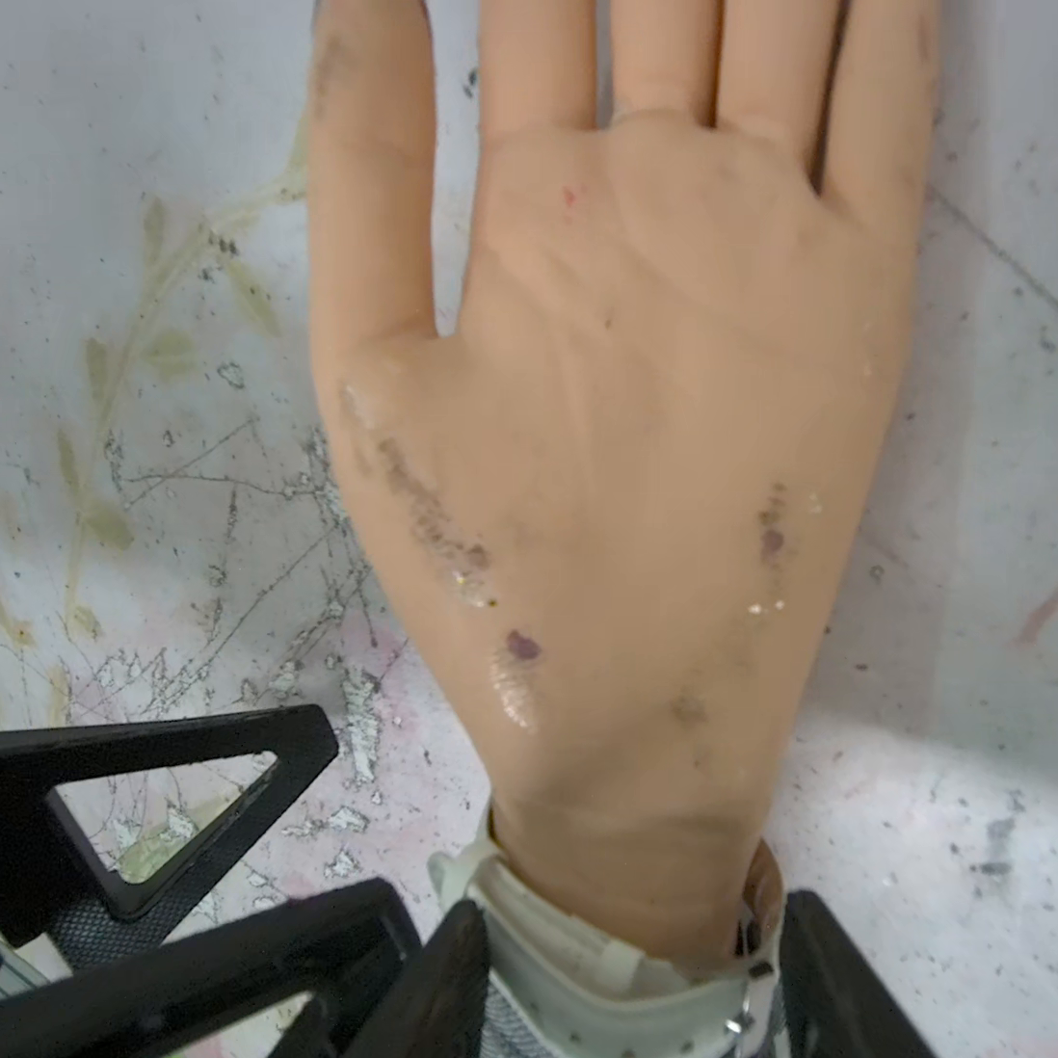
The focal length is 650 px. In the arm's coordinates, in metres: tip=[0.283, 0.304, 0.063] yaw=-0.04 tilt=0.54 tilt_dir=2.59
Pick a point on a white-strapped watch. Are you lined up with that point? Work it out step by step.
White-strapped watch: pixel (639, 1024)
Spot straight below the gripper: (631, 935)
Gap right in the image ≈ 0.004 m
Gap up in the image ≈ -0.009 m
Image right, in the arm's axes = (cos(yaw), sin(yaw)) = (cos(-0.04), sin(-0.04)) = (0.999, -0.040)
Image up, in the arm's axes = (-sin(yaw), cos(yaw)) = (0.040, 0.999)
Move = gap right × image right + gap up × image up = 0.004 × (0.999, -0.040) + (-0.009) × (0.040, 0.999) = (0.004, -0.009) m
Goal = tip + move = (0.283, 0.304) + (0.004, -0.009) = (0.287, 0.295) m
Length of the move = √(0.004² + (-0.009)²) = 0.010 m
Lined up (within 0.02 m)? 0.010 < 0.02, so yes
